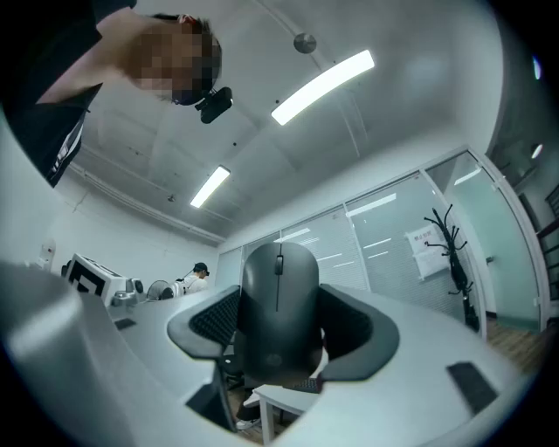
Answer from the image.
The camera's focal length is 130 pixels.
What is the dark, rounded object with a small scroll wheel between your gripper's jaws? It is a computer mouse.
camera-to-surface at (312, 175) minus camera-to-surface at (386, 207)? 87.9 cm.
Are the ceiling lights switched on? Yes, they're on.
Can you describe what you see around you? My gripper is up close to a dark computer mouse, above a pale work surface in a white-walled room. A person with a blurred face and a device on their head leans in at the upper left, and another person in a dark cap is further back. Glass partitions run along the far side, and long lights shine from the ceiling.
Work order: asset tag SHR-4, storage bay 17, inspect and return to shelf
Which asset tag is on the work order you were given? SHR-4
